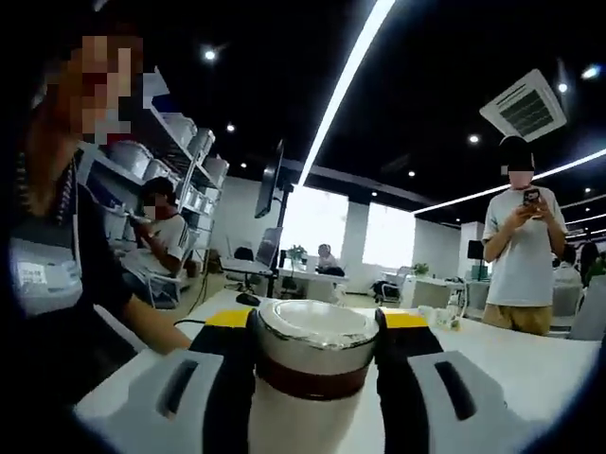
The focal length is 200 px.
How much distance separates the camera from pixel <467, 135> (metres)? 2.095 m
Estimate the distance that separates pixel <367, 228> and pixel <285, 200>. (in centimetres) 383.7 cm
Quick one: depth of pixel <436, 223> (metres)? 4.906 m
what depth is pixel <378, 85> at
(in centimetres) 190.0 cm
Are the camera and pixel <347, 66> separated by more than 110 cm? yes
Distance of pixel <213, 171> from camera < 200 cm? no
